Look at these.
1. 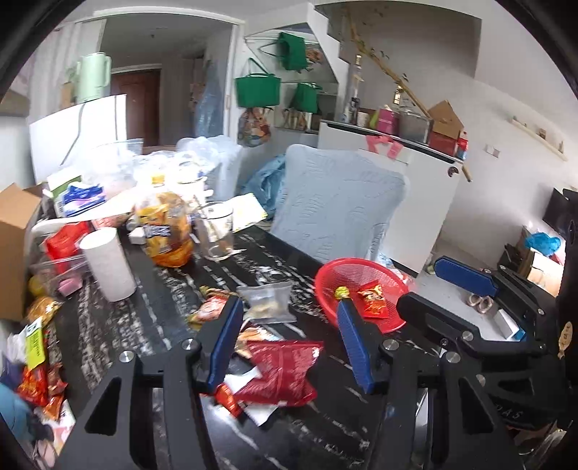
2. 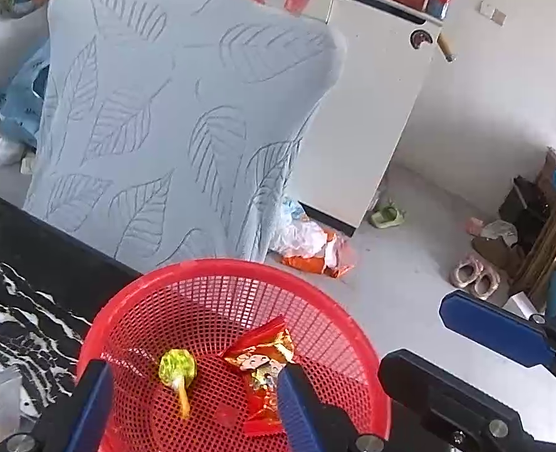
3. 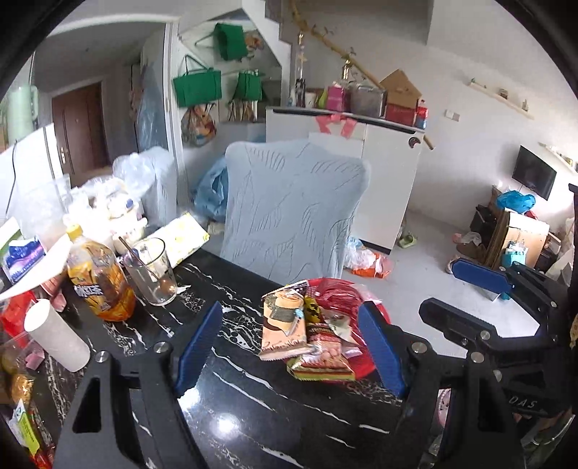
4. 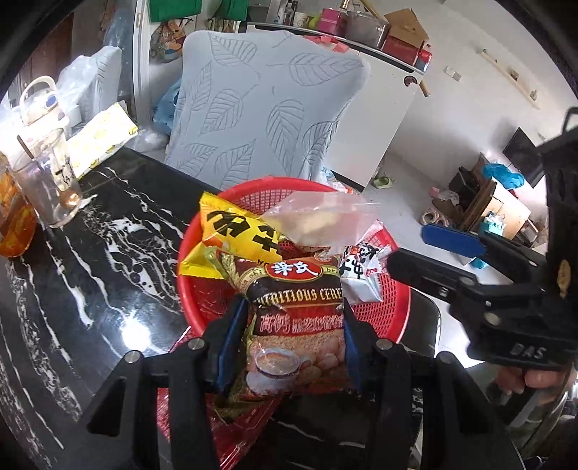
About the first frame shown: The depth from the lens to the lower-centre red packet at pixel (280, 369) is 20.9 cm.
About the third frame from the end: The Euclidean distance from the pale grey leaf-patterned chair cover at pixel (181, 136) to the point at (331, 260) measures 108.9 cm.
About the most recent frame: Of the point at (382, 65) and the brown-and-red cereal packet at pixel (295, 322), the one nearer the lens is the brown-and-red cereal packet at pixel (295, 322).
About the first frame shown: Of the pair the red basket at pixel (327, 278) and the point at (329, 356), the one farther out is the red basket at pixel (327, 278).
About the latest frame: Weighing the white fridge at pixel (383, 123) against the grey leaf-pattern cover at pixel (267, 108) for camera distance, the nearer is the grey leaf-pattern cover.
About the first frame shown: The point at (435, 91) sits 159.0 cm from the camera.
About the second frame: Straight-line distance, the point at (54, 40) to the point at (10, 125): 117.6 cm.
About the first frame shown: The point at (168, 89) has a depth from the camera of 241.5 cm.
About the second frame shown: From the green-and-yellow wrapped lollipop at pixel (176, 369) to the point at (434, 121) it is 249.7 cm.
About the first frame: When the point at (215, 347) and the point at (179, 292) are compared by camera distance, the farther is the point at (179, 292).
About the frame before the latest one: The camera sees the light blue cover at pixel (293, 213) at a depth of 62.2 cm.
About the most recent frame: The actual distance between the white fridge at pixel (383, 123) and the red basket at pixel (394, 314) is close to 137.0 cm.
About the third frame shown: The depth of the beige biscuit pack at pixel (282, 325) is 24.8 cm.
